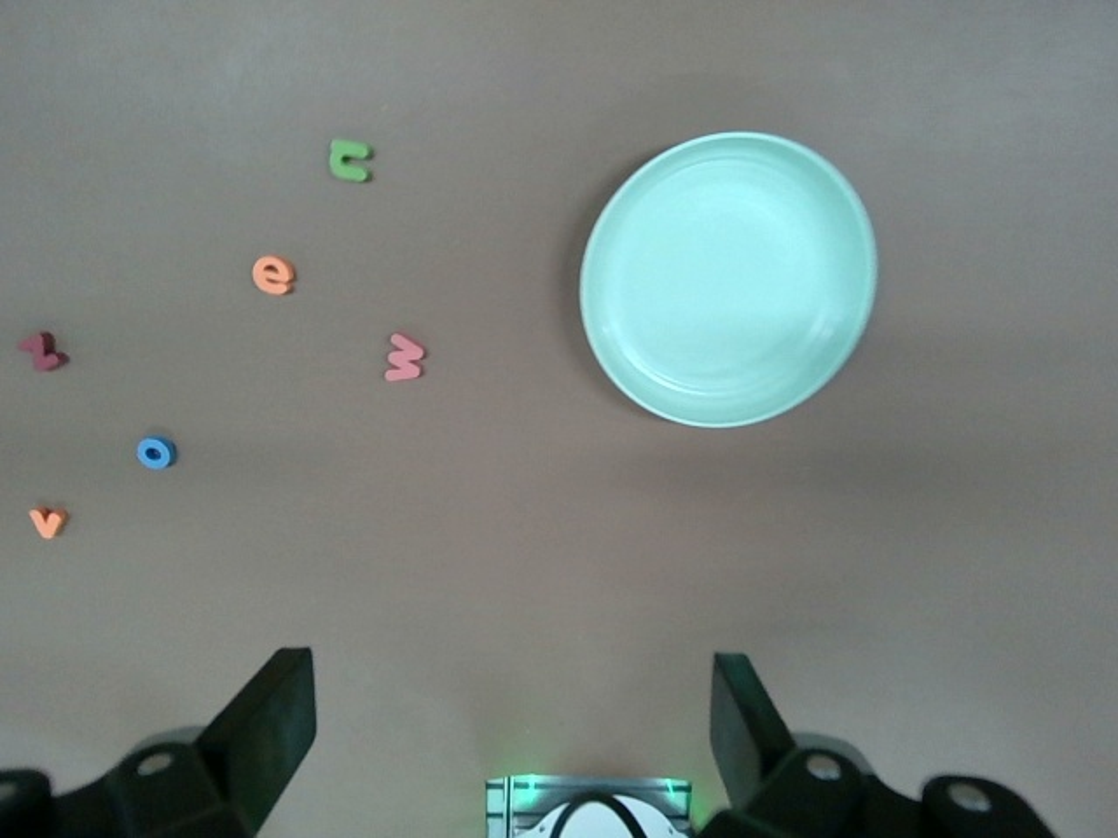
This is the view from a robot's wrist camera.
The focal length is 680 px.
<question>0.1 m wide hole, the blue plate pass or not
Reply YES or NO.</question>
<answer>NO</answer>
